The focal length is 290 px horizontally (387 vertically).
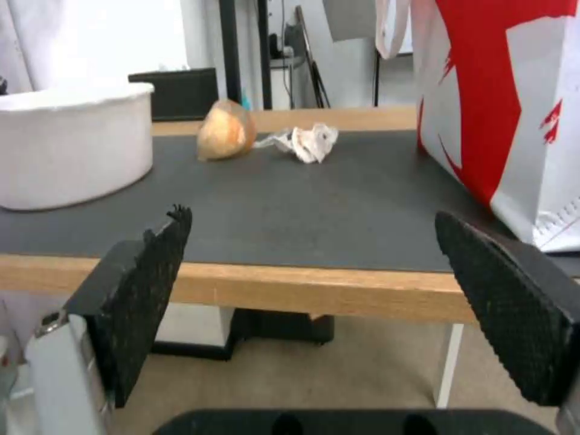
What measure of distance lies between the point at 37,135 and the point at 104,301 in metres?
0.34

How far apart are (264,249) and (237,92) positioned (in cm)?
83.8

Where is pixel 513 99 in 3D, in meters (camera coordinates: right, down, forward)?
(0.168, -0.065, 0.220)

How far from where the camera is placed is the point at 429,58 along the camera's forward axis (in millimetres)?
328

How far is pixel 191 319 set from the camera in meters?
1.22

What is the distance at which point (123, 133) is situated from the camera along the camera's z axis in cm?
37.2

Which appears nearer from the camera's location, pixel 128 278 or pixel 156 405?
pixel 128 278

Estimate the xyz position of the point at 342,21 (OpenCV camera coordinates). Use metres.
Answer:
(0.332, -0.944, 1.899)

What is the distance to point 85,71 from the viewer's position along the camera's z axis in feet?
2.96

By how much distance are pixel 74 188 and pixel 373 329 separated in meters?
1.20

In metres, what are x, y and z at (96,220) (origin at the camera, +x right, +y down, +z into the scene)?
(-0.223, 0.004, 0.335)

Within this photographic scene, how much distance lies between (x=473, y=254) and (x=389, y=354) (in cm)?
122.1

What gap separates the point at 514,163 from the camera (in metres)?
0.23

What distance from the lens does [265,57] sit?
4.844 ft

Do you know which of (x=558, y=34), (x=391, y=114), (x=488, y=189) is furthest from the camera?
(x=391, y=114)

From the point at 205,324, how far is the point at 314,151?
95.2 centimetres

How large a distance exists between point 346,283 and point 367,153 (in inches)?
11.42

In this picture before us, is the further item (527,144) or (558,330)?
(527,144)

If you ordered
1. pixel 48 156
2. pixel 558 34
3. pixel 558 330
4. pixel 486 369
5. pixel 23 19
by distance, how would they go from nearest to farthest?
pixel 558 330
pixel 558 34
pixel 48 156
pixel 23 19
pixel 486 369

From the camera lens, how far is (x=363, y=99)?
2.97 m

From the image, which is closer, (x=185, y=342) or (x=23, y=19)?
(x=23, y=19)

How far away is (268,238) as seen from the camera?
11.09 inches

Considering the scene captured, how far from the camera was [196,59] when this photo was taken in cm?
91.1
